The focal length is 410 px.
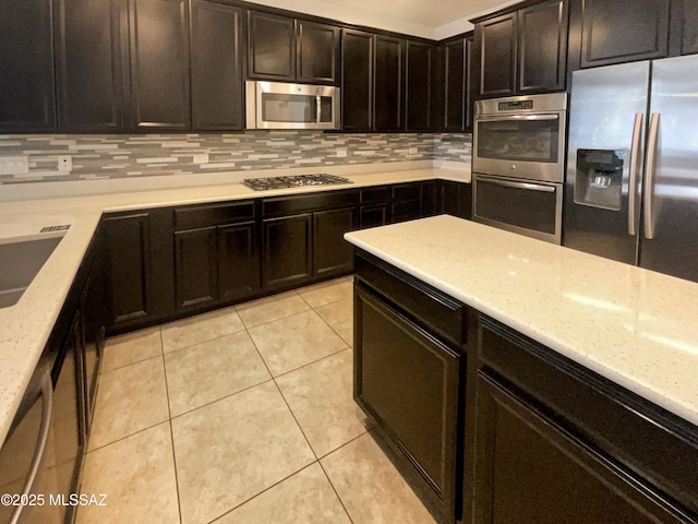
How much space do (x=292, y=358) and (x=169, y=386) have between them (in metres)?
0.72

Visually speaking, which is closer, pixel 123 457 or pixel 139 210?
pixel 123 457

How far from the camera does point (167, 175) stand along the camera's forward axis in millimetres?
3350

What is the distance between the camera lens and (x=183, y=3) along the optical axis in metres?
2.92

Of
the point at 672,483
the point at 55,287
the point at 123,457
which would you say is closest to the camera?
the point at 672,483

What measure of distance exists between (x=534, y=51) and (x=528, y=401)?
115 inches

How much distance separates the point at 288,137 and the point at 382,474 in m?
3.17

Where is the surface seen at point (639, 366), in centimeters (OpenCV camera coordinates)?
(56, 20, 78)

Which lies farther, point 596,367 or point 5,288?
point 5,288

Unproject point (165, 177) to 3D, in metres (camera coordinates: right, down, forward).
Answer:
(-1.50, -0.69, 3.34)

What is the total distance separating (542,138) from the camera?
9.90 feet

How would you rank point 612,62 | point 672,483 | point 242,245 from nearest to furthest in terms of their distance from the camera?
point 672,483
point 612,62
point 242,245

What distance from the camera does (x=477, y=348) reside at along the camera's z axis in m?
1.18

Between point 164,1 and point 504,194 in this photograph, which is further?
point 504,194

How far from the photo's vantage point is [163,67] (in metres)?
2.90

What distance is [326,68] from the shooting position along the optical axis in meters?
3.67

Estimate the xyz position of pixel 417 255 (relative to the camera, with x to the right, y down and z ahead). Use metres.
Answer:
(0.25, -0.02, 1.50)

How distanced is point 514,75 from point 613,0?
764 millimetres

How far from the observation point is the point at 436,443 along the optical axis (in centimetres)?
137

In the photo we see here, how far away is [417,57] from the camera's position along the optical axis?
14.1 ft

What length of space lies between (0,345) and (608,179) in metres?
3.10

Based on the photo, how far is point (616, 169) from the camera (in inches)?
101

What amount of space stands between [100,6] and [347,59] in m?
1.97
